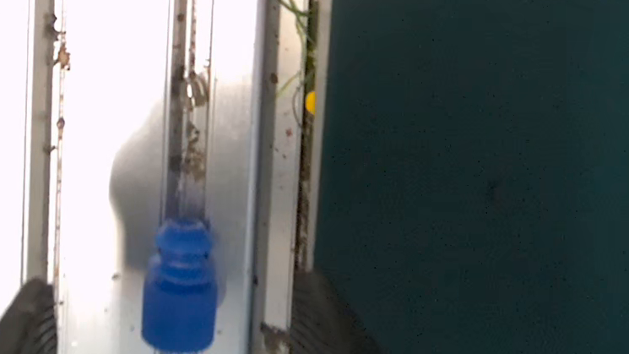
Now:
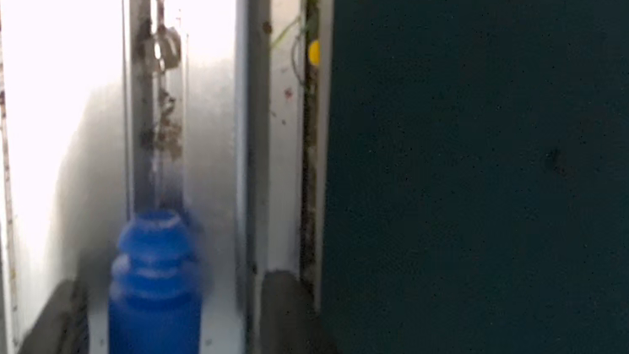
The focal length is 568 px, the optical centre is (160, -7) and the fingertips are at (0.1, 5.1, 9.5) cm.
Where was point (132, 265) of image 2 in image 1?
[164, 258]
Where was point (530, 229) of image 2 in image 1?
[474, 250]
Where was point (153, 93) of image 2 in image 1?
[182, 126]
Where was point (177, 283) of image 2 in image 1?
[201, 274]
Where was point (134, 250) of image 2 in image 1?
[167, 246]
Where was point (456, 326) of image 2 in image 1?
[415, 330]
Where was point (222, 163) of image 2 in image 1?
[237, 182]
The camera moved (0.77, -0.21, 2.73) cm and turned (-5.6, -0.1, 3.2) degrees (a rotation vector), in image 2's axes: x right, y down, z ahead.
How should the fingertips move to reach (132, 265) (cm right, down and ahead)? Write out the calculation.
In image 1: (164, 258)
Lens distortion: small
Without the rotation = (164, 258) rotated by (5.6, 0.1, -3.2) degrees = (178, 193)
Parallax in y = 193 − 265 = -72 px
Pixels from centre = 193 − (-7) = 200 px
Depth = (focal length × move down − pixels from centre × move ahead) / parallax = (568 × (-0.21) − 200 × 2.73) / (-72) = (-119.28 − 546) / (-72) = -665.28 / (-72) = 9.2 cm
Right of the camera ≈ -0.5 cm
Down from the camera ≈ 4.1 cm
Offset = (right, down, depth) − fingertips = (-0.5, 4.1, 9.2) − (0.1, 5.1, 9.5) = (-0.6, -1.0, -0.3) cm
Between the fingers? yes
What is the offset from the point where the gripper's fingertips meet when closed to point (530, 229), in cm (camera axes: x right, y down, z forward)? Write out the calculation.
In image 1: (474, 250)
Lens distortion: small, but non-square pixels can throw off triangulation
Estimated depth ≈ 8.8 cm
Right of the camera ≈ 5.7 cm
Down from the camera ≈ 3.4 cm
Offset = (right, down, depth) − fingertips = (5.7, 3.4, 8.8) − (0.1, 5.1, 9.5) = (5.6, -1.7, -0.7) cm
Between the fingers? no
